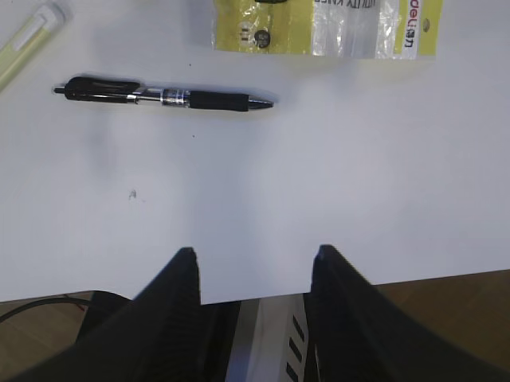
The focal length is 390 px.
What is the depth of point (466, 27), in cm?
23.3
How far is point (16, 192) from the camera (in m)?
0.296
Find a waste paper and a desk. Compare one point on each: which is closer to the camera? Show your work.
Waste paper: pixel (323, 29), depth ≈ 22.9 cm
Desk: pixel (335, 182), depth ≈ 26.8 cm
Depths: 22.9 < 26.8
Closer: waste paper
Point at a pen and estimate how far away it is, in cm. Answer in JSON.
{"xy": [162, 95], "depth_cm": 25.5}
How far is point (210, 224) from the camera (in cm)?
28.6
